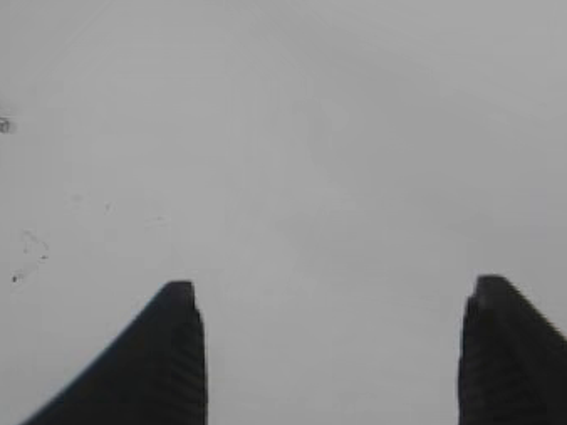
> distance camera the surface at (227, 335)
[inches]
15.7
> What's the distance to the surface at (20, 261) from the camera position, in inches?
16.2
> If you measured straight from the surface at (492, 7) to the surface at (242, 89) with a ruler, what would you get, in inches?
4.9
